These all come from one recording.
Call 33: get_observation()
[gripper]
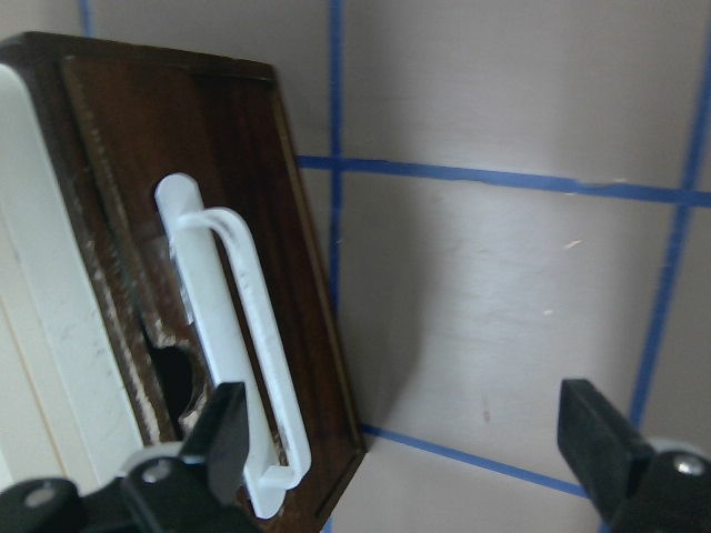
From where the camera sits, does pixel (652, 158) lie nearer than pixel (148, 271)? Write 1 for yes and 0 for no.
0
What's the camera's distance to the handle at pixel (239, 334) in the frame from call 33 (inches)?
12 inches.
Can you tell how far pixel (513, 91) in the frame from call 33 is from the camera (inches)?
13 inches.
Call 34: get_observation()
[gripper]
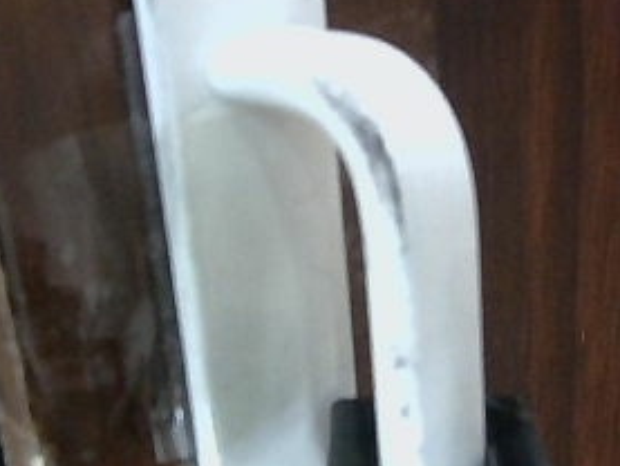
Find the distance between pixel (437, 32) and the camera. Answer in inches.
7 inches.
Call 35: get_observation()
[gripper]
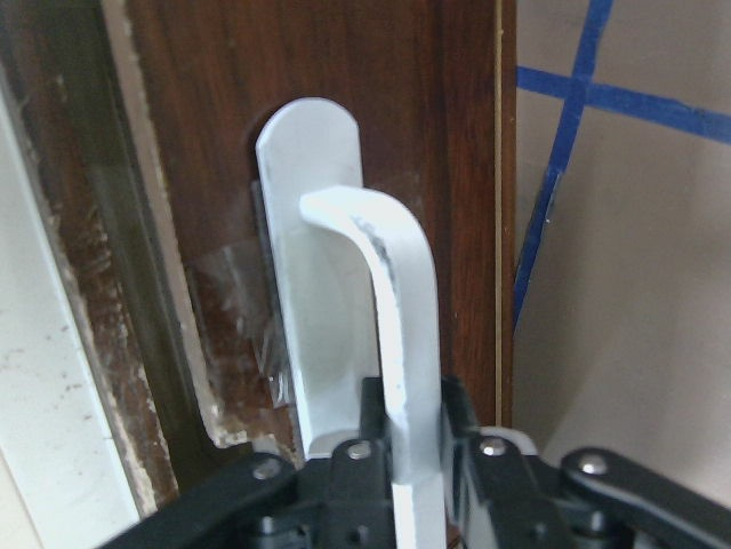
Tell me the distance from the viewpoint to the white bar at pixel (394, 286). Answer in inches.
5 inches.
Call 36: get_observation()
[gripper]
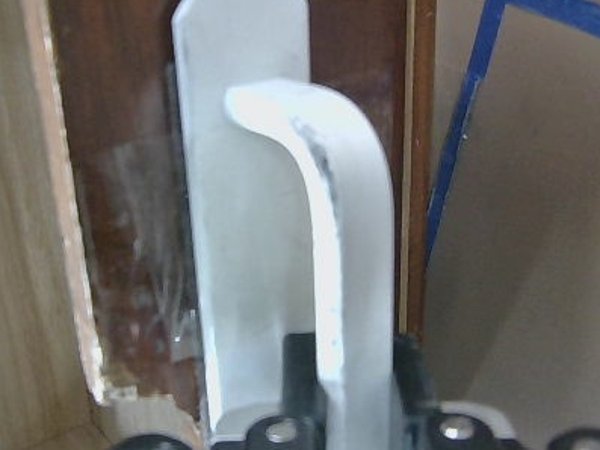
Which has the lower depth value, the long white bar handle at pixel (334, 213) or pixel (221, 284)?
The long white bar handle at pixel (334, 213).
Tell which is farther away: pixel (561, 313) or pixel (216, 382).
Pixel (561, 313).
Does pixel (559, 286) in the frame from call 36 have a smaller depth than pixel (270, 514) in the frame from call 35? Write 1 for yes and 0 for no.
0
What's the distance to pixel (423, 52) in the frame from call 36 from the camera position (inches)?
7 inches.
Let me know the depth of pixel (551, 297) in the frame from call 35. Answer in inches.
11 inches.
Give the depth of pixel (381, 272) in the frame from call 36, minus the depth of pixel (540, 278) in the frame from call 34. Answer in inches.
-4 inches.
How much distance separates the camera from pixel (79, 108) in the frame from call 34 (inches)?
5 inches.
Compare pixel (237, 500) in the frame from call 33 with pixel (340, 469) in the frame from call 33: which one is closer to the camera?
Pixel (237, 500) in the frame from call 33.
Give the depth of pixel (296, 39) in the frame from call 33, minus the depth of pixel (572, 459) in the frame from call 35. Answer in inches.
11 inches.
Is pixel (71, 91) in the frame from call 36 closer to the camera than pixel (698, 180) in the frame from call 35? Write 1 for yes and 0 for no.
1
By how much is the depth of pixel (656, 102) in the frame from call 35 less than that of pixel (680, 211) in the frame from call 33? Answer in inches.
4 inches.
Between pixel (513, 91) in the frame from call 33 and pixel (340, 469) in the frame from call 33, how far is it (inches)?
12 inches.
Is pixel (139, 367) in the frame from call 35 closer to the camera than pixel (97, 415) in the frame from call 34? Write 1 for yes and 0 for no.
0
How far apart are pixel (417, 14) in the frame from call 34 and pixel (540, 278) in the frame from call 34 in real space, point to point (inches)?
3 inches.
